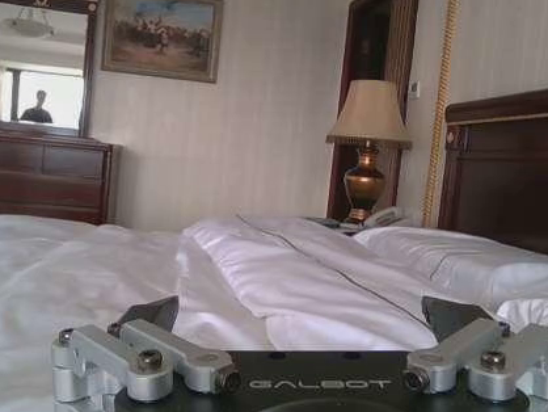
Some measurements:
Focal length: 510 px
The surface at [435, 137] sits 2.4 m from the camera.
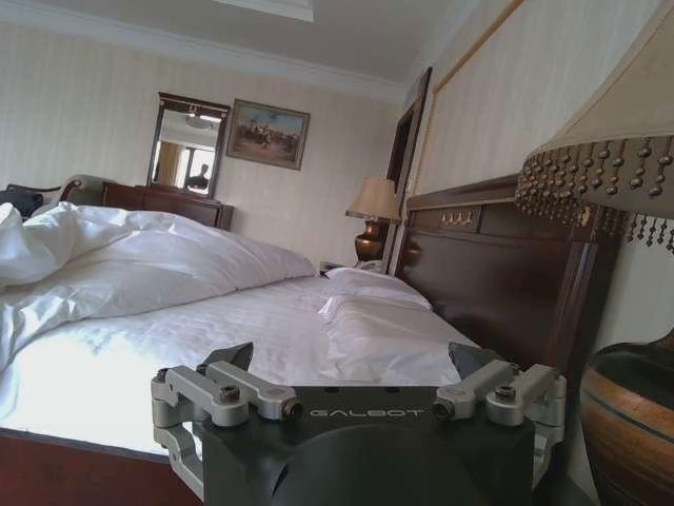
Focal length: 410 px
The surface at [63, 461] sits 0.9 m from the camera.
